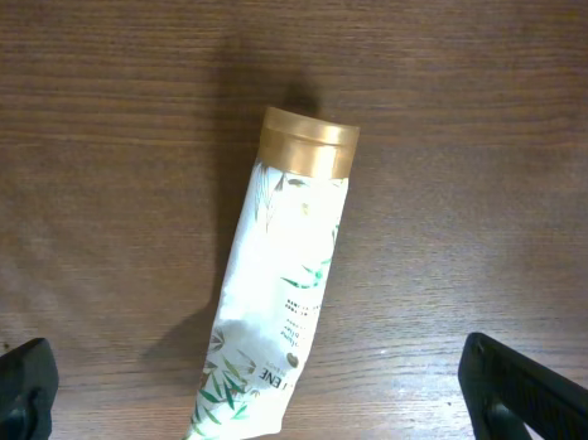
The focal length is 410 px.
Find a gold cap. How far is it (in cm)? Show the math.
Location: (308, 144)
Opposite edges: (262, 135), (352, 156)
Span in pixels = √((352 - 262)² + (156 - 135)²) = 92 px
Actual span ≈ 4.4 cm
Depth = focal length · actual span / span in pixels = 410 · 4.4 / 92 = 19.6 cm
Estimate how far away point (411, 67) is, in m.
0.225
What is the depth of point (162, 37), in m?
0.213
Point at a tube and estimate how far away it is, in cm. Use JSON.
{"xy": [283, 245], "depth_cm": 20.4}
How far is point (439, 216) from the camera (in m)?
0.250
